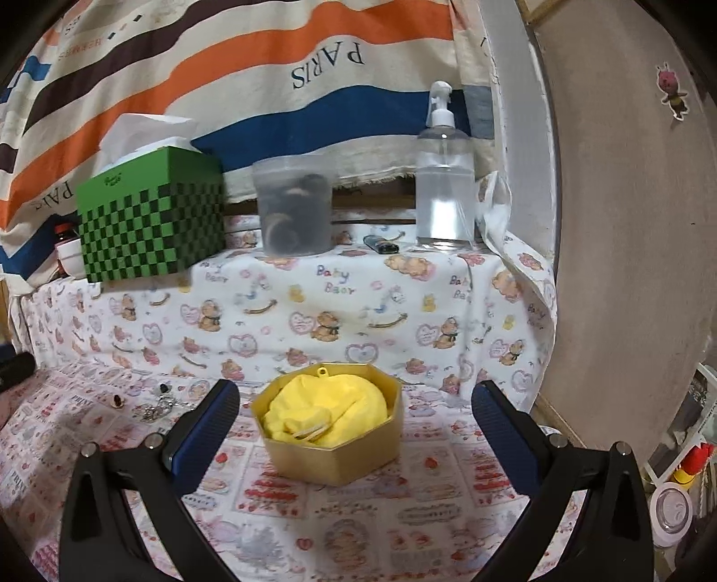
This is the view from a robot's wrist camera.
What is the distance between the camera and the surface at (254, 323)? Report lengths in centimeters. 27.8 centimeters.
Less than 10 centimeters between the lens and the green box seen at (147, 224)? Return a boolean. False
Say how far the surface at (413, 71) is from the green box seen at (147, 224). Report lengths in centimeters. 35.9 centimeters.
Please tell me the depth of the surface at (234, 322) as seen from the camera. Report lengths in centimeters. 27.7 centimeters.
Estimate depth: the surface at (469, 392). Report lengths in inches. 10.8 inches.
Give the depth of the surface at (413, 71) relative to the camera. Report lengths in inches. 9.9 inches.
